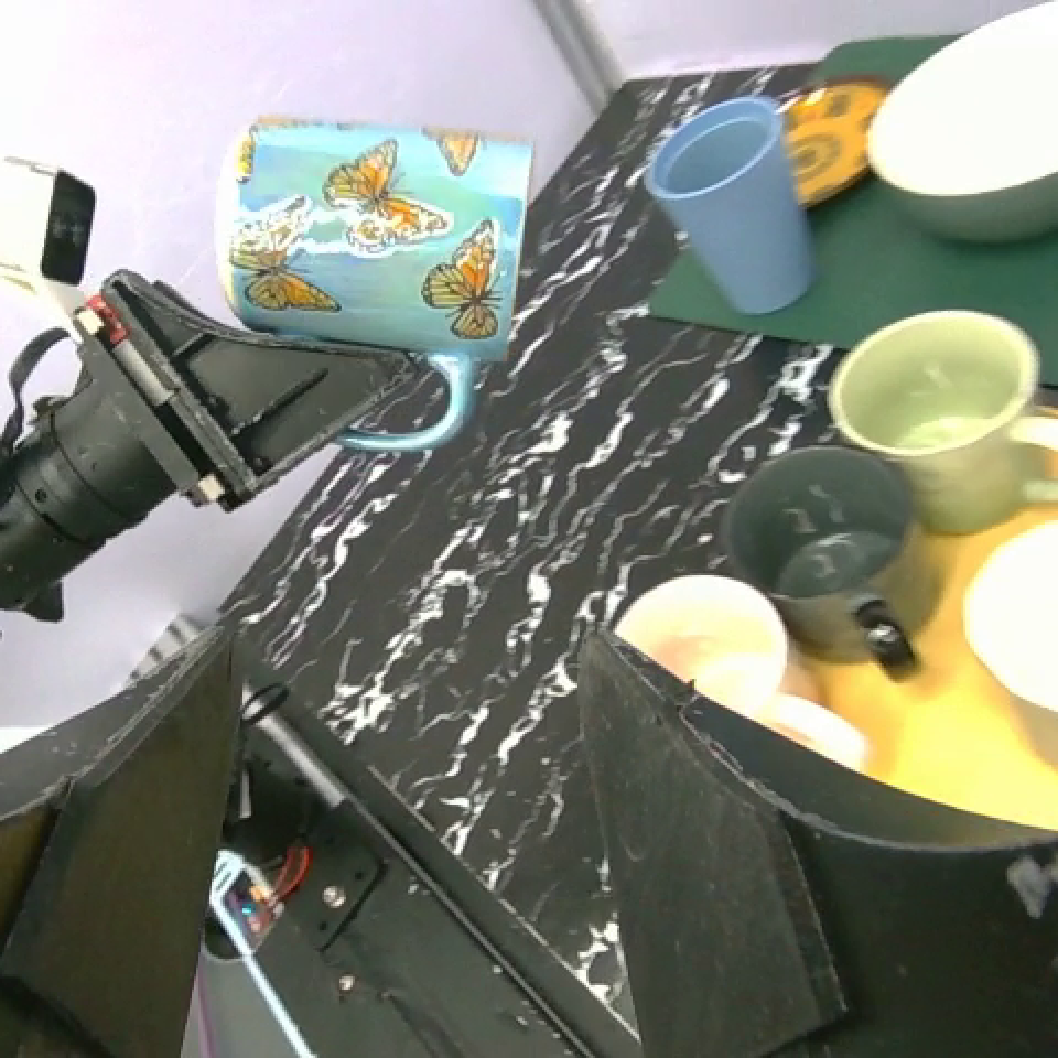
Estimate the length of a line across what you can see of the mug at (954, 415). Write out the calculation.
Real span ≈ 11.2 cm
Edges: (895, 325), (1016, 509)
Apparent span = √((1016 - 895)² + (509 - 325)²) = 220 px
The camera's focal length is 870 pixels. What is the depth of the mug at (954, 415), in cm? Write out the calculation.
Depth = focal length × real span / apparent span = 870 × 11.2 / 220 = 44.3 cm
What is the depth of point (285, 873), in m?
0.608
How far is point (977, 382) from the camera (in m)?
0.440
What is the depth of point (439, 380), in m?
0.824
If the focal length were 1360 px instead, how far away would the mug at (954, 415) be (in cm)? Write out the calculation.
Depth = focal length × real span / apparent span = 1360 × 11.2 / 220 = 69.2 cm
